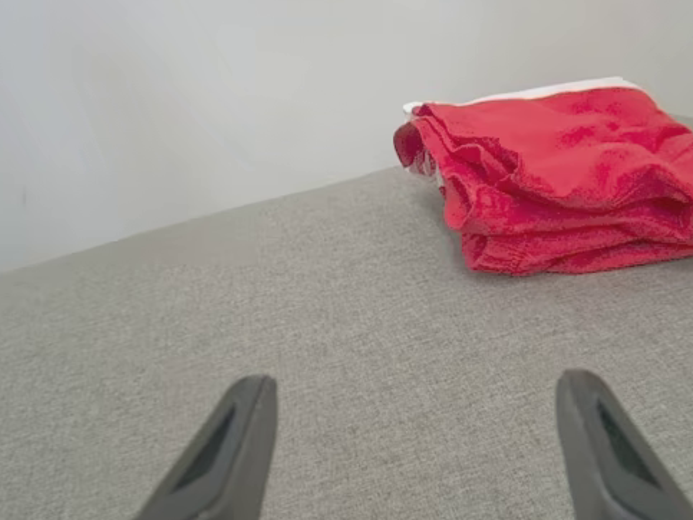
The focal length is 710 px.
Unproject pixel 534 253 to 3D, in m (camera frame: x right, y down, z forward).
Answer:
(0.079, -0.003, 0.290)

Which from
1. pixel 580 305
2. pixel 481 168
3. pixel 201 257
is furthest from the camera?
pixel 201 257

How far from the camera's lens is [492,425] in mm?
232

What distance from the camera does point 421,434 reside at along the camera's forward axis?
23.5 centimetres

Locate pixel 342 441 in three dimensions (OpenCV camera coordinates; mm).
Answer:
(-1, 63, 240)

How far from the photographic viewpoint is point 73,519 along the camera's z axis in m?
0.238

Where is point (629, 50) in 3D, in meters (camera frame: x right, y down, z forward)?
(0.255, -0.189, 0.622)

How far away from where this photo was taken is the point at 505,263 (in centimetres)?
29.6

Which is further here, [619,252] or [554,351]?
[619,252]

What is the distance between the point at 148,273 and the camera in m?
0.392

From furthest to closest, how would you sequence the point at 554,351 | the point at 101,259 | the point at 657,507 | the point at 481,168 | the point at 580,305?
the point at 101,259
the point at 481,168
the point at 580,305
the point at 554,351
the point at 657,507

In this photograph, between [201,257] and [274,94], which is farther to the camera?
[274,94]

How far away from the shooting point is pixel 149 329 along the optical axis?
0.332 meters

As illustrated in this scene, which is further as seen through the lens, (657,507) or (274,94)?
(274,94)

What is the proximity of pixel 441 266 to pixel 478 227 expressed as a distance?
4.2 centimetres

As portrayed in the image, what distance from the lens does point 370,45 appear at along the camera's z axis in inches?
23.27

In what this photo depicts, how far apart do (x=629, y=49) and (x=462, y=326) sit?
0.454 metres

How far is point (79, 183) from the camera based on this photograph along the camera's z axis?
1.990 feet

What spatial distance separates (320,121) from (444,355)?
1.246 ft

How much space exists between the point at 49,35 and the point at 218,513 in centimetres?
55.2

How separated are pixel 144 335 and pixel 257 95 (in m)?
0.316

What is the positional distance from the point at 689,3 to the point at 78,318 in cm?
56.5

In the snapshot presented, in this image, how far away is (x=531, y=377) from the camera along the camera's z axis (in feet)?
0.816
